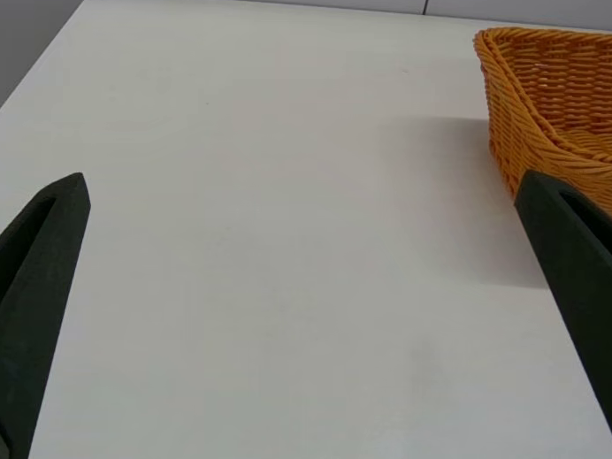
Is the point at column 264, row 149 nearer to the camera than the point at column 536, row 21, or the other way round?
Pretty sure it's the point at column 264, row 149.
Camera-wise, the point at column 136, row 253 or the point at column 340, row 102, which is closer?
Closer: the point at column 136, row 253
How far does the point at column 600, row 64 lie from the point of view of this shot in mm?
It's 537 mm away.
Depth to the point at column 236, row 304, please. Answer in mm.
It's roughly 356 mm from the lens.
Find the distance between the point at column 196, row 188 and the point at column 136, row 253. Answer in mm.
That's roughly 79 mm.
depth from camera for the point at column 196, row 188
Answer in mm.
About 431 mm.
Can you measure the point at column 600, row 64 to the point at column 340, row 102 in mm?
About 241 mm, straight-line.
